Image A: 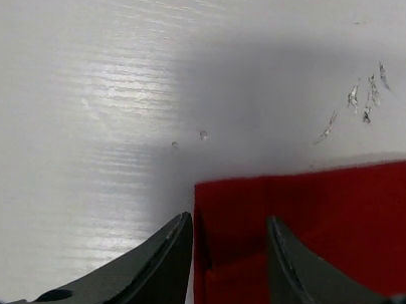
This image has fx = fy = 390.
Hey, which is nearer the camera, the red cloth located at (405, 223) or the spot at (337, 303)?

the spot at (337, 303)

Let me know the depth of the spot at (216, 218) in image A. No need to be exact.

17 centimetres

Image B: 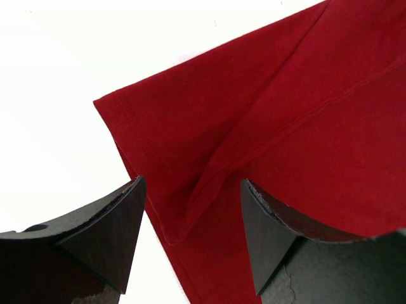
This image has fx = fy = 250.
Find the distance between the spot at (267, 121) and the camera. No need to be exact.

22 centimetres

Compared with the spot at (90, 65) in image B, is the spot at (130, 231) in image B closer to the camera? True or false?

true

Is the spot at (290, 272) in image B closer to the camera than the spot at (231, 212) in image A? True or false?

true

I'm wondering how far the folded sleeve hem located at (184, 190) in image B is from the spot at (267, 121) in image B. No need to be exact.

10 centimetres

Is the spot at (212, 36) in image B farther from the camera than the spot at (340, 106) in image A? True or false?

true

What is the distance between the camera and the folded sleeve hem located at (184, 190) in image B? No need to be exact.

22 centimetres

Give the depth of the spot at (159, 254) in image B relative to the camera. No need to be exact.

23 centimetres

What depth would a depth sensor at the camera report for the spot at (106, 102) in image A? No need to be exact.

16 centimetres

